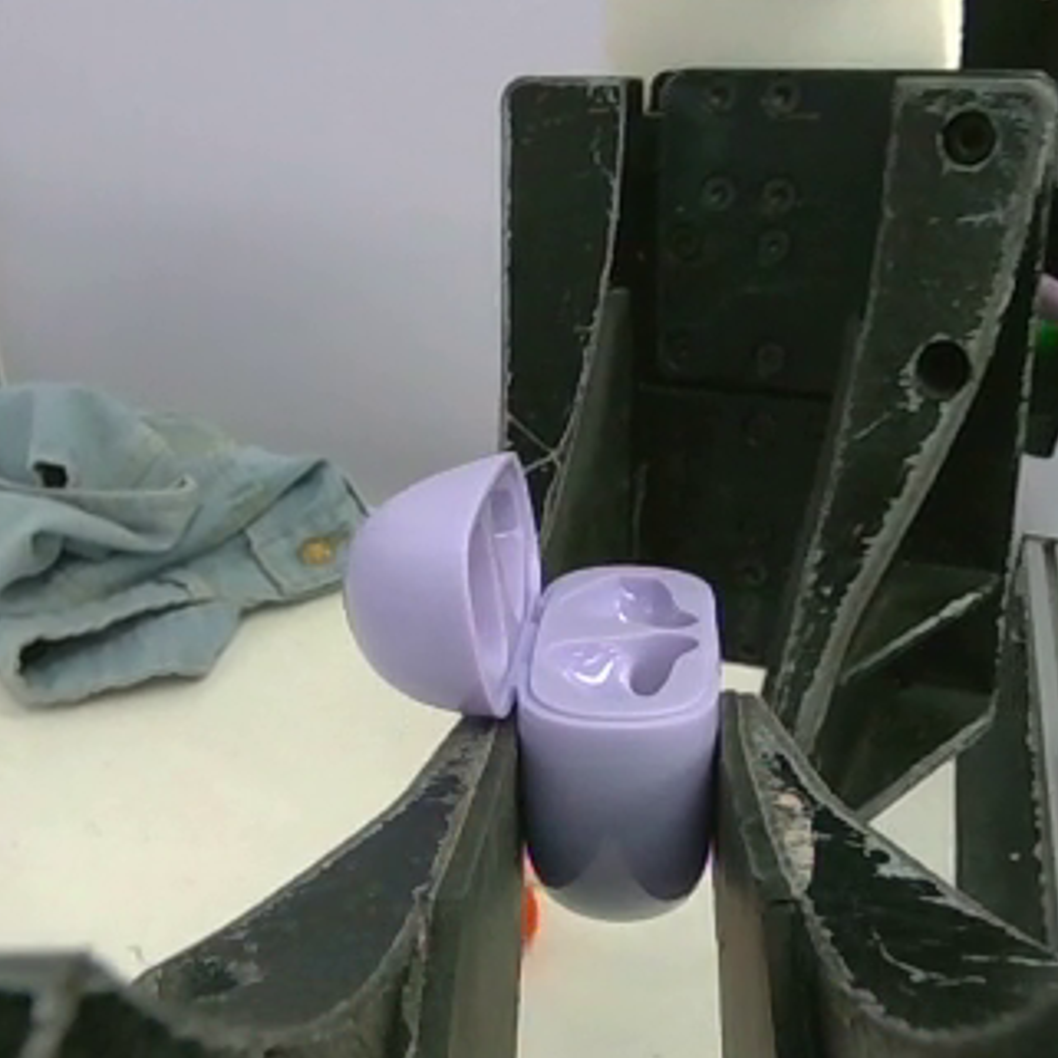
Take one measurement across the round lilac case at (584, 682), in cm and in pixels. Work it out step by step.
Actual span ≈ 4.5 cm
Edges: (427, 483), (707, 837)
Span in pixels = √((707 - 427)² + (837 - 483)²) = 451 px
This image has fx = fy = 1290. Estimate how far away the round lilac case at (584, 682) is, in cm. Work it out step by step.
Depth = focal length · actual span / span in pixels = 1290 · 4.5 / 451 = 12.9 cm
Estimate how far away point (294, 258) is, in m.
0.806
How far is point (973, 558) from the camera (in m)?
0.200
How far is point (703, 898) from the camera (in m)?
0.527
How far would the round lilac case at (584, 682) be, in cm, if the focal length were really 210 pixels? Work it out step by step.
Depth = focal length · actual span / span in pixels = 210 · 4.5 / 451 = 2.1 cm
